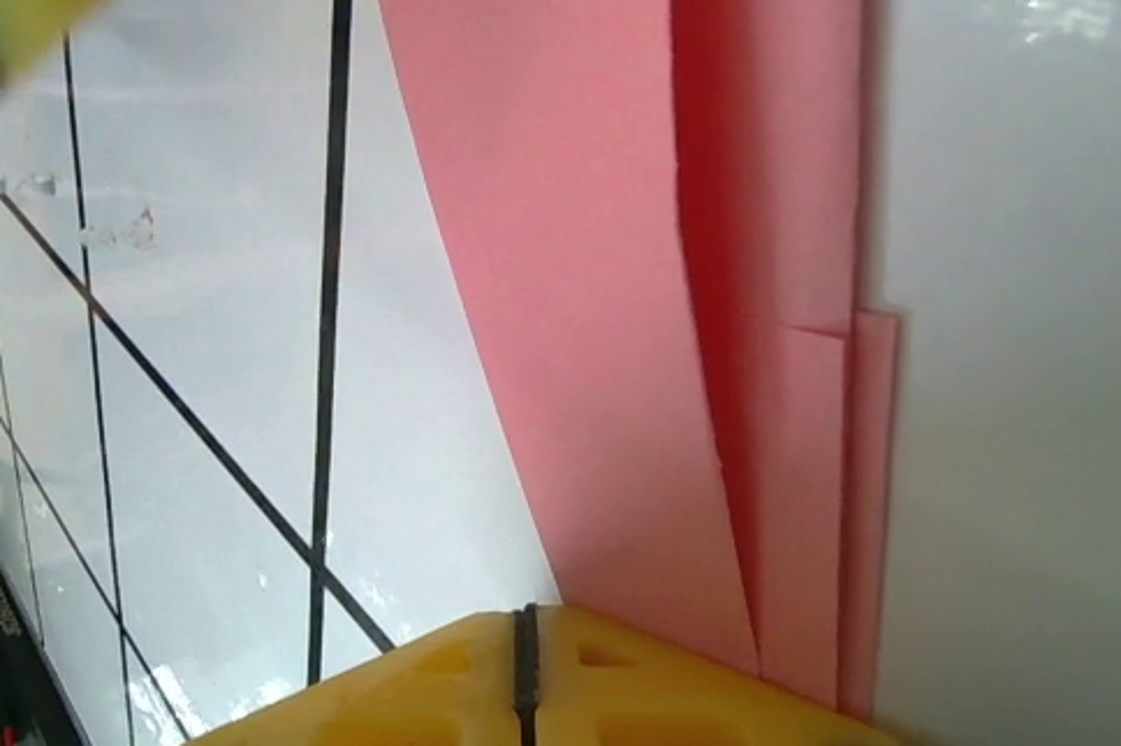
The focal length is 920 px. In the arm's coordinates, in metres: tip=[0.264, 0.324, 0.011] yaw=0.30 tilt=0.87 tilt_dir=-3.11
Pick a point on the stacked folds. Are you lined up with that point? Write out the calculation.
Stacked folds: pixel (698, 223)
Spot straight below the gripper: (566, 643)
Gap right in the picture ≈ 0.016 m
Gap up in the picture ≈ 0.046 m
Picture right, in the arm's axes = (cos(yaw), sin(yaw)) = (cos(0.30), sin(0.30)) = (0.955, 0.296)
Picture up, in the arm's axes = (-sin(yaw), cos(yaw)) = (-0.296, 0.955)
Move = gap right · picture right + gap up · picture up = 0.016 · (0.955, 0.296) + 0.046 · (-0.296, 0.955) = (0.002, 0.049) m
New position = tip + move = (0.264, 0.324) + (0.002, 0.049) = (0.266, 0.373) m
Length of the move = √(0.002² + 0.049²) = 0.049 m
Lined up (within 0.02 m)? 0.049 ≥ 0.02, so no
